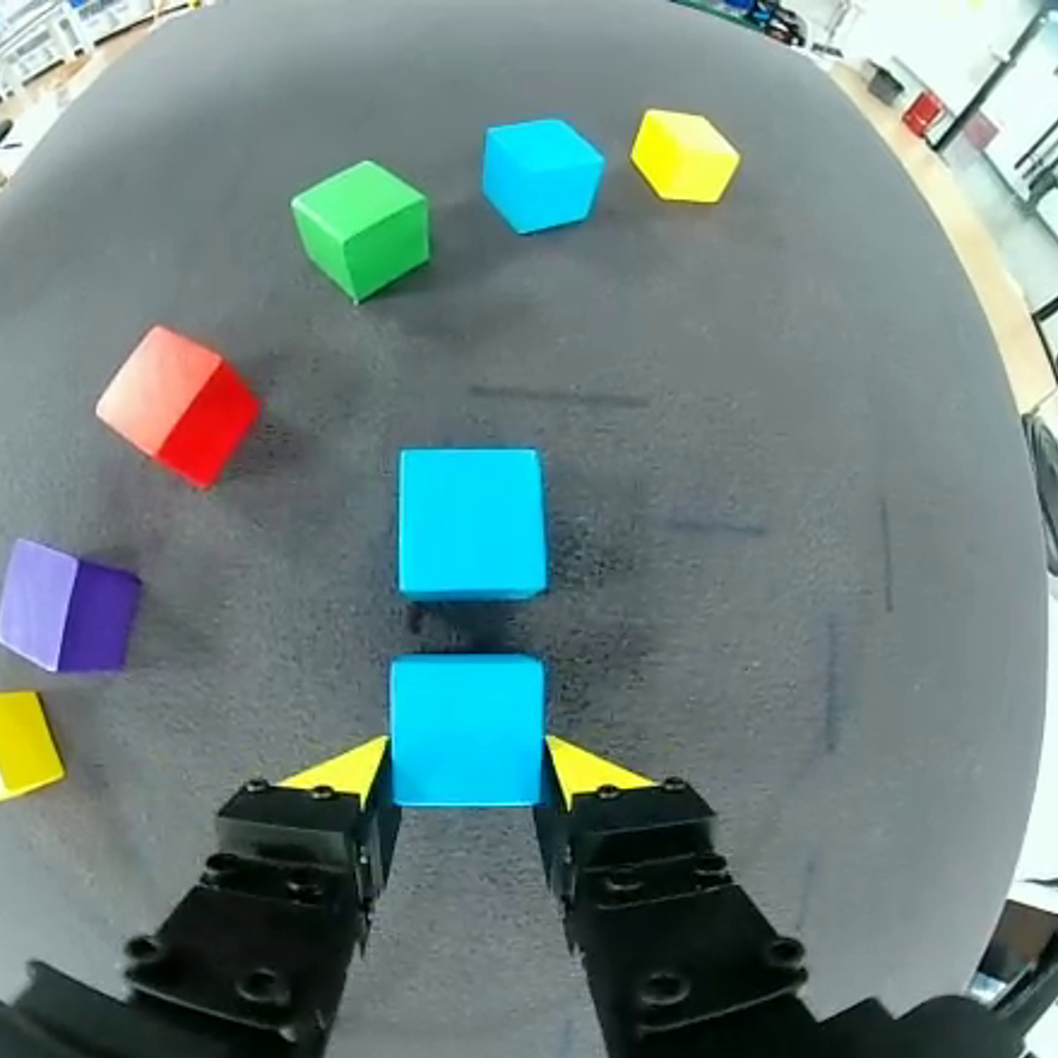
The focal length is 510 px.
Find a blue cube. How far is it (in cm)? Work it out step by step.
Pixel: (465, 729)
Endpoints: (390, 730), (544, 730)
Apparent size = 544 - 390 = 154 px
Actual size ≈ 3.0 cm
Distance = focal length · actual size / apparent size = 510 · 3.0 / 154 = 9.9 cm
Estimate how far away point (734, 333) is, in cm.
15.1
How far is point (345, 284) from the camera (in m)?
0.139
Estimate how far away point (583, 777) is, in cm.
8.0
